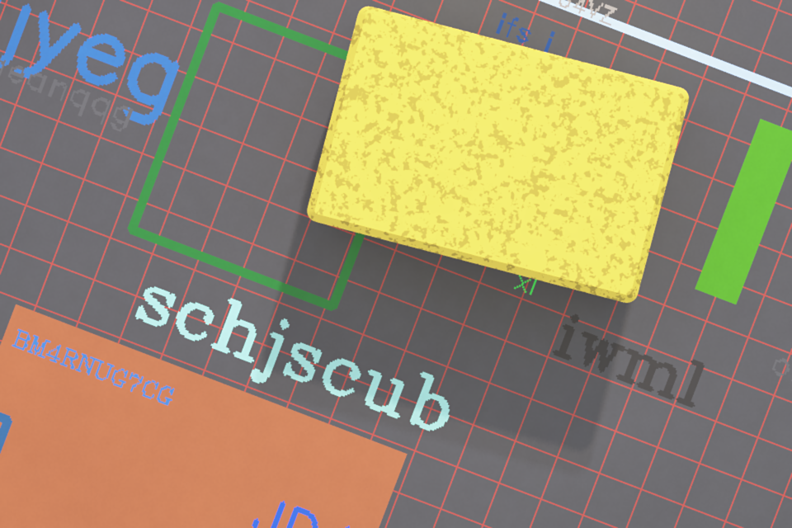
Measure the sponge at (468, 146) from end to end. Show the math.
Physical size ≈ 8.6 cm
Edges: (332, 111), (663, 197)
Size in pixels = √((663 - 332)² + (197 - 111)²) = 342 px
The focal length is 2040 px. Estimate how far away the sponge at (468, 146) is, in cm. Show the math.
Depth = focal length · physical size / size in pixels = 2040 · 8.6 / 342 = 51.3 cm
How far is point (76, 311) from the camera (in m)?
0.55
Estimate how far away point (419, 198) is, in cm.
51.5
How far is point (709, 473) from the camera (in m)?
0.55
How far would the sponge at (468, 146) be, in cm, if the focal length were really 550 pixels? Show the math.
Depth = focal length · physical size / size in pixels = 550 · 8.6 / 342 = 13.8 cm
